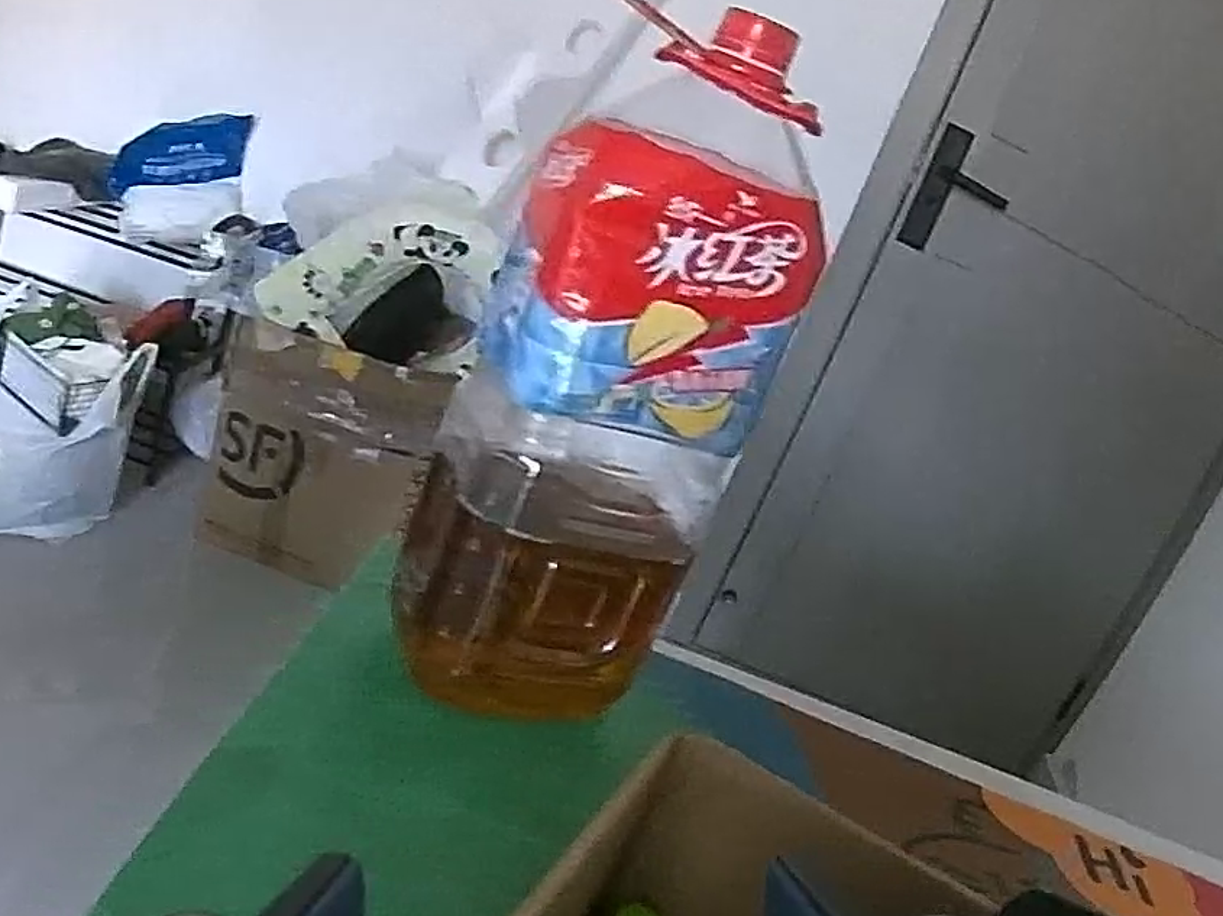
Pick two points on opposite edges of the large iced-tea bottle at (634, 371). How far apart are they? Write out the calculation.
Real size ≈ 10.9 cm
Edges: (488, 308), (752, 423)
Apparent size = √((752 - 488)² + (423 - 308)²) = 288 px
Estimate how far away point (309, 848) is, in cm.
35.2
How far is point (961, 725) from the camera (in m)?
2.164
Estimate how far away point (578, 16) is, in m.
1.638
